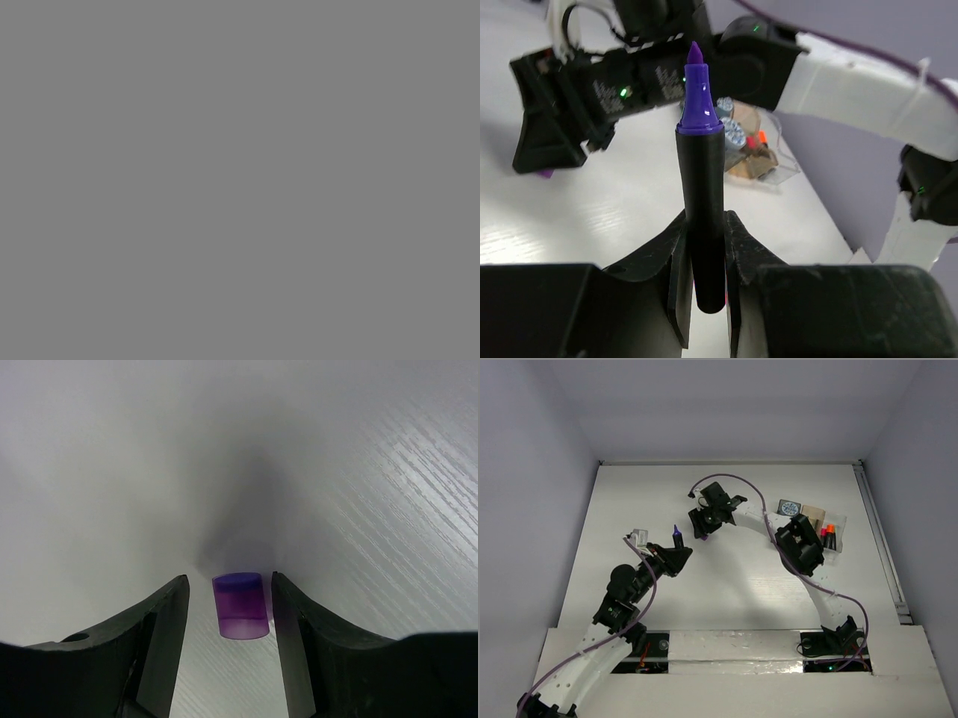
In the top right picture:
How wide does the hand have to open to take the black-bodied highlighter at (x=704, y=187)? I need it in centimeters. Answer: approximately 1.4 cm
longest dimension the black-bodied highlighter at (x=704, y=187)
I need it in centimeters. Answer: approximately 9.5 cm
